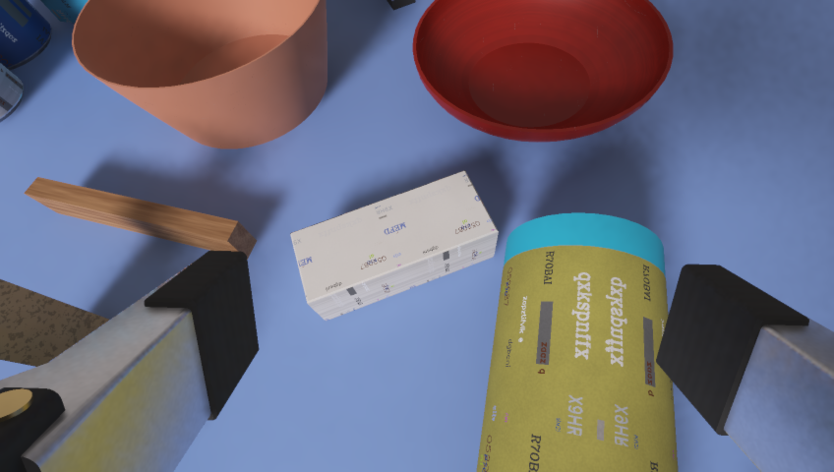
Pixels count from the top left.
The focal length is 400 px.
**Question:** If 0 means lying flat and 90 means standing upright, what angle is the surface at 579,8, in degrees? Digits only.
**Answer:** 45

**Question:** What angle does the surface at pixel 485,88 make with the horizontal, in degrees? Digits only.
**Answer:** 0

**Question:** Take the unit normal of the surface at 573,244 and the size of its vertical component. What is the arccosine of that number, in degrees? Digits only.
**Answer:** 18

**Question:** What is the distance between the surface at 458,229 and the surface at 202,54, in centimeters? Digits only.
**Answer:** 27.9

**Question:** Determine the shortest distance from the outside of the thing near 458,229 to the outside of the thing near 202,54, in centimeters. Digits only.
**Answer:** 9.0

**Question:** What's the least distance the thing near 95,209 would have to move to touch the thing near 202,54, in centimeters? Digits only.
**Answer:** 5.3

